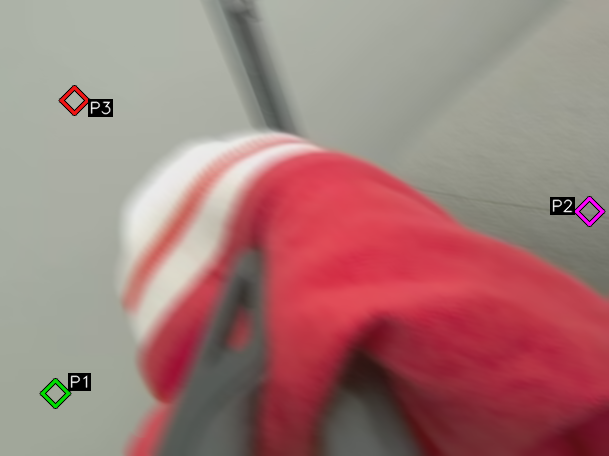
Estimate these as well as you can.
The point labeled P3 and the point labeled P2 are 48 centimetres apart.
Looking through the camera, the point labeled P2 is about 46 centimetres away.
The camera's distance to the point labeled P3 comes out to 61 centimetres.
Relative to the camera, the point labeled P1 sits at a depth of 64 centimetres.
